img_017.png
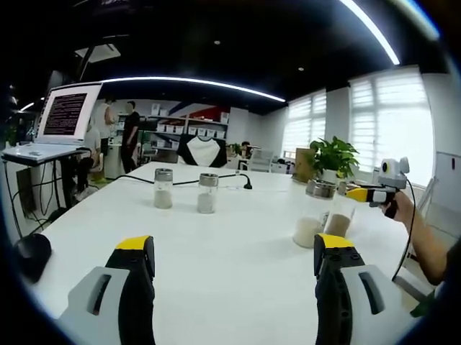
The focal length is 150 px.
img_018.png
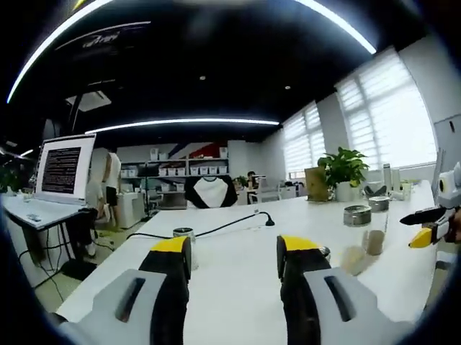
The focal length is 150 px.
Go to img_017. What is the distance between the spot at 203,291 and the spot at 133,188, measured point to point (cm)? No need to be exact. 40 cm
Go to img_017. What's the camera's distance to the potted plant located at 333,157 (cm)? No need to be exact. 82 cm
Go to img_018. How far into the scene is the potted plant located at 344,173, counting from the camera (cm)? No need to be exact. 78 cm
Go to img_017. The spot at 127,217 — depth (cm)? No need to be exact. 23 cm
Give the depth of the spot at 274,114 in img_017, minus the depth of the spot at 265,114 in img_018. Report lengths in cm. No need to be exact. 106 cm
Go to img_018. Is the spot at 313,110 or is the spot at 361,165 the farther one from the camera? The spot at 313,110
